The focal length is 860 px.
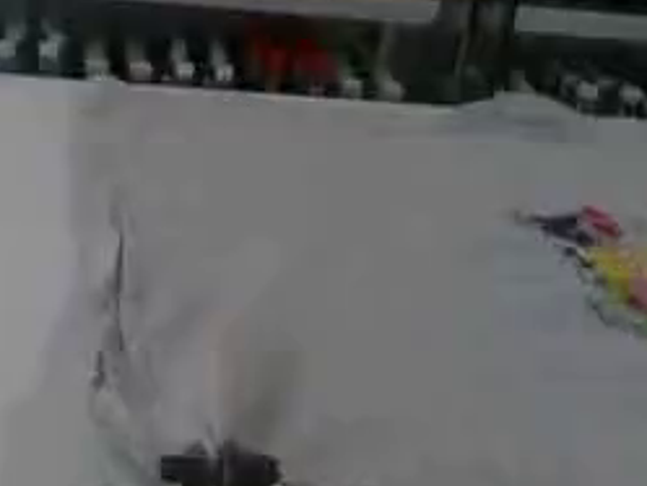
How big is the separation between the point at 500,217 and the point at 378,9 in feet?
3.171

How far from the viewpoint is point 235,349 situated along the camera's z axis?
35.3cm

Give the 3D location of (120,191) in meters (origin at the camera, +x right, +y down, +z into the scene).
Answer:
(-0.116, -0.030, 0.477)

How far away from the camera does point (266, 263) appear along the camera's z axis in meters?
0.428

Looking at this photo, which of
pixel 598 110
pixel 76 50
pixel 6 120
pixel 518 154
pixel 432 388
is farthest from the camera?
pixel 598 110

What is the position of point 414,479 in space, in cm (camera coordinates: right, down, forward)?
(2.9, 8.0, 29.8)

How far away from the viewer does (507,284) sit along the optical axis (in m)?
0.450

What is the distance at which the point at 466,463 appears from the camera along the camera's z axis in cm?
31.1

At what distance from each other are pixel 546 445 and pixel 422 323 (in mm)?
87

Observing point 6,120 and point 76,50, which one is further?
point 76,50

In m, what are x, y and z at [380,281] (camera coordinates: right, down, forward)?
(0.026, 0.019, 0.432)

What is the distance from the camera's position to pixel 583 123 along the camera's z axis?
28.71 inches

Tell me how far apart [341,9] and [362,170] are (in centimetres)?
90.9

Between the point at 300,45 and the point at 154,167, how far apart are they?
106.0 centimetres

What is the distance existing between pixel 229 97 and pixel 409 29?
0.971m

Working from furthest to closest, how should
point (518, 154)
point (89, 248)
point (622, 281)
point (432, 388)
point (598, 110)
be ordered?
point (598, 110), point (518, 154), point (622, 281), point (89, 248), point (432, 388)

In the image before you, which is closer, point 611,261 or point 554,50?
point 611,261

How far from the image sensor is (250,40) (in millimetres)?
1514

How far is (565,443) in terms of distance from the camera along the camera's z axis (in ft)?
1.095

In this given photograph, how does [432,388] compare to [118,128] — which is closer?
[432,388]

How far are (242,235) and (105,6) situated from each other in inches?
46.95

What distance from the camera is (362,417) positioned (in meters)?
0.327

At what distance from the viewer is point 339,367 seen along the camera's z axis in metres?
0.357
